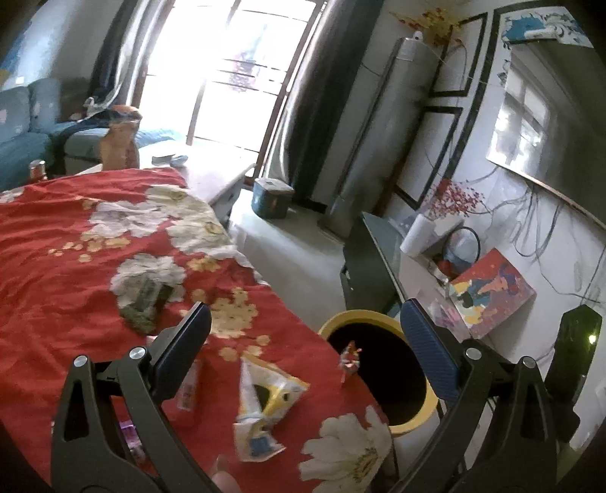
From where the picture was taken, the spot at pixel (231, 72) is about 1.771 meters away.
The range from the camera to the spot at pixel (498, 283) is 0.647 meters.
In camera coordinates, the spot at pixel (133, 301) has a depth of 0.228 meters.
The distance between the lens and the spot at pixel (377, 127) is 1.524 meters.
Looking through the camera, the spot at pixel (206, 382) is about 0.189 meters away.
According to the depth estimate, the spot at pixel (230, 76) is 1.793 meters from the camera.
